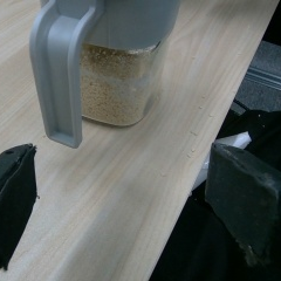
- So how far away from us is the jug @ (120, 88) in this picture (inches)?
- Maybe 6.1 in.
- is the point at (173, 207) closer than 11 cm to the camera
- no
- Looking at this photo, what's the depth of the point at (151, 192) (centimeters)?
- The depth is 16.3 cm.
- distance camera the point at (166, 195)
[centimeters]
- Its depth is about 16.2 cm.
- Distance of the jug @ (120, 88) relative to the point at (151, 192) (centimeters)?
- They're about 6.8 cm apart.
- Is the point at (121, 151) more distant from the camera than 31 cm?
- no
